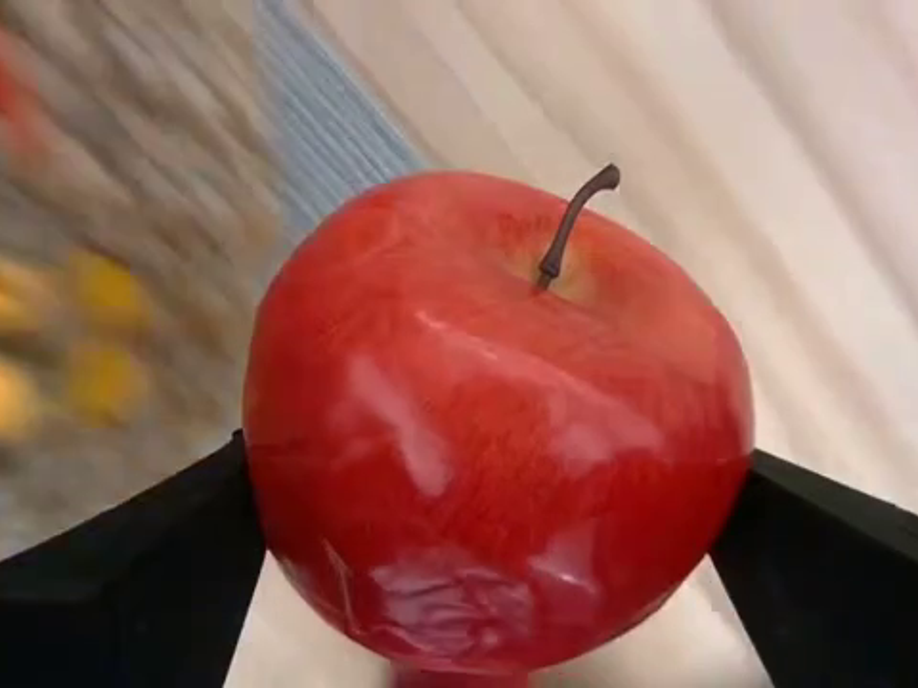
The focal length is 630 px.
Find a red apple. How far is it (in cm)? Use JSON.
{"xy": [494, 409], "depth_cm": 7.3}
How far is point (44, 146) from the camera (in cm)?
24.2
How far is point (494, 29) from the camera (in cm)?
19.7
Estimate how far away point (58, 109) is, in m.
0.24
